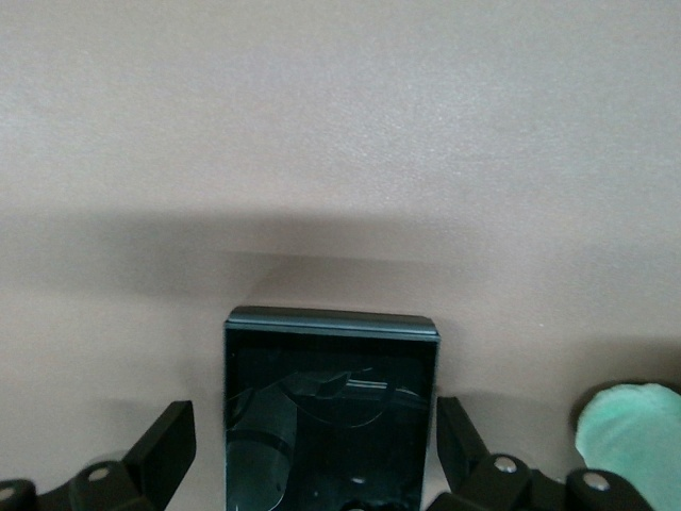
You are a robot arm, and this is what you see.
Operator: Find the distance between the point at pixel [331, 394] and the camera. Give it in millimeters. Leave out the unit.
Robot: 137
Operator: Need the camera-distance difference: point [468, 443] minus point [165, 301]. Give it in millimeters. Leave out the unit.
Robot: -32
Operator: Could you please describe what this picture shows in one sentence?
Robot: A dark, glossy rectangular object sits between two black gripper fingers on a plain pale surface, with part of a soft-looking mint-green item at the right edge.
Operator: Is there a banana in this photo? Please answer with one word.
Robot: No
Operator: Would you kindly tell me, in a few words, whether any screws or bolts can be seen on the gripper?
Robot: Yes, a few are visible.
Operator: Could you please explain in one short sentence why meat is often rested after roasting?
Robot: Resting helps the meat keep its juices when it is cut.
